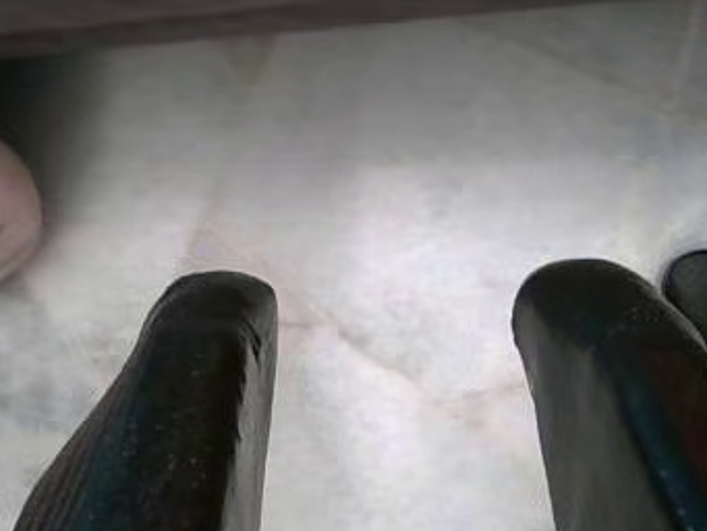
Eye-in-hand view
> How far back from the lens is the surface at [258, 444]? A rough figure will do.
81mm
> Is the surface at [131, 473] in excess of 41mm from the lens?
yes
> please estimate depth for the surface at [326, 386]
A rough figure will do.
697mm
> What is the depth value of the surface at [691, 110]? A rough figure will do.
616mm
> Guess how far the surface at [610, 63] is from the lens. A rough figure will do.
632mm
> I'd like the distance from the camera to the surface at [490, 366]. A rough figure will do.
655mm
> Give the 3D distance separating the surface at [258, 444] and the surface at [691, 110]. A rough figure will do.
608mm
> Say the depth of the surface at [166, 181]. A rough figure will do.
750mm
